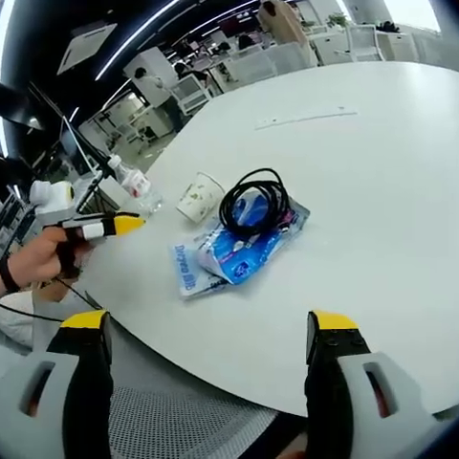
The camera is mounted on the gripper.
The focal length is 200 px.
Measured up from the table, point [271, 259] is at 0 millimeters.
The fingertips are 117 millimeters off the table.
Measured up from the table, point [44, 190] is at 246 millimeters.
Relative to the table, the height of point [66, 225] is 183 millimeters.
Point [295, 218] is 20 millimeters above the table.
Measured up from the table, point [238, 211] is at 30 millimeters.
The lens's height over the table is 234 millimeters.
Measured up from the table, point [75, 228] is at 169 millimeters.
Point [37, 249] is 201 millimeters above the table.
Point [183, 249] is 16 millimeters above the table.
